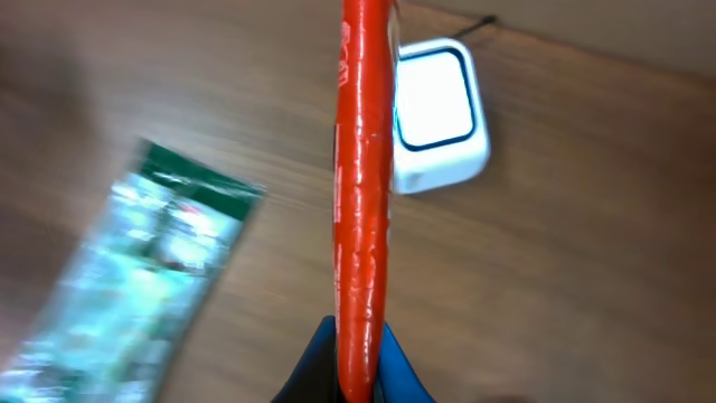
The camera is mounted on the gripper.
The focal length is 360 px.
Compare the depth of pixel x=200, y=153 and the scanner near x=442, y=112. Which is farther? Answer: pixel x=200, y=153
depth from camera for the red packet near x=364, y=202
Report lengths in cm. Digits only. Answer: 6.5
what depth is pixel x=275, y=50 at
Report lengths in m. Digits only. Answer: 0.428
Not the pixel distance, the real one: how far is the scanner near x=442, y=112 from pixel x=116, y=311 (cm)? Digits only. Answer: 35.5
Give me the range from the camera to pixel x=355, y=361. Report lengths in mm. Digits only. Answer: 65
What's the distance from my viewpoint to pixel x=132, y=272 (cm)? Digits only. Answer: 35.7
